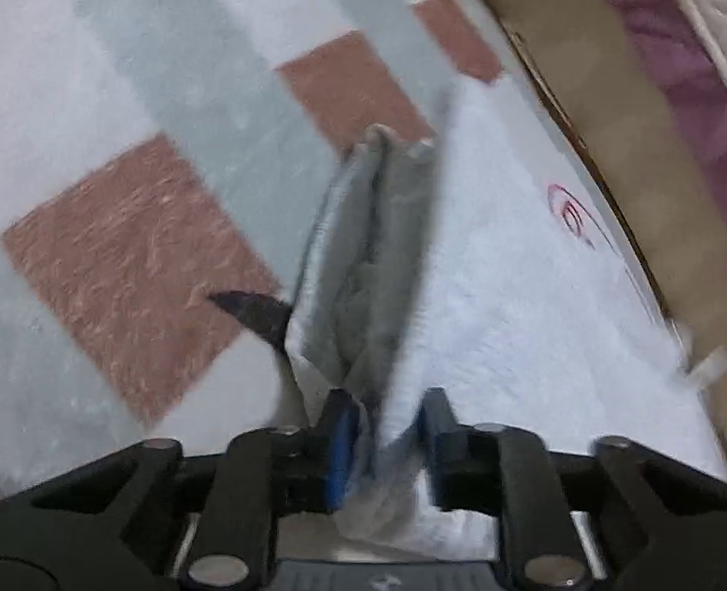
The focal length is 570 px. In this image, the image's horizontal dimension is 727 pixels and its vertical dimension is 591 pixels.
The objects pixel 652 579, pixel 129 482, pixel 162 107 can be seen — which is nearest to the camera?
pixel 652 579

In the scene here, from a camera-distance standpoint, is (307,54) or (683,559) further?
(307,54)

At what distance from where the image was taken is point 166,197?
0.17 meters

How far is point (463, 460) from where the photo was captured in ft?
0.33

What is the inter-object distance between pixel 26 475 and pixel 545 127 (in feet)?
1.24

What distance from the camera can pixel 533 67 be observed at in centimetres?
40.2

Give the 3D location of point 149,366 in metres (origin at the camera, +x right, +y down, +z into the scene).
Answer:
(-0.060, 0.020, 0.153)

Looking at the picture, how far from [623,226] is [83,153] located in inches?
16.03

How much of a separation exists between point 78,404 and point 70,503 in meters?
0.06

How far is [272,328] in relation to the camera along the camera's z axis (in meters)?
0.18

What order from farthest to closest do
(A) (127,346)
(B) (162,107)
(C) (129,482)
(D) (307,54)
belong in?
(D) (307,54), (B) (162,107), (A) (127,346), (C) (129,482)

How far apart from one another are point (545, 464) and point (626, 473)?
1.3cm

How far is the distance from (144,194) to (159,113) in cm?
3.1

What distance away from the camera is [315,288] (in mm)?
193

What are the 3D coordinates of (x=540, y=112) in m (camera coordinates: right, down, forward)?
(0.126, -0.131, 0.387)

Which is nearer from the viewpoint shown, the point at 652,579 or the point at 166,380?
the point at 652,579

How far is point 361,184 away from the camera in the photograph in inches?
8.81

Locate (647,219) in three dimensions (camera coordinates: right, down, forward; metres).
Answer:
(0.232, -0.061, 0.431)

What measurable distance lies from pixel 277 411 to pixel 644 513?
0.409 ft

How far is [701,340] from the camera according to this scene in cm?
46.2

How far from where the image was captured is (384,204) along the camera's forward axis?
0.719 ft

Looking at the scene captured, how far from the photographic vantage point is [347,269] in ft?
0.67

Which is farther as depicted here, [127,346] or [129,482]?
[127,346]
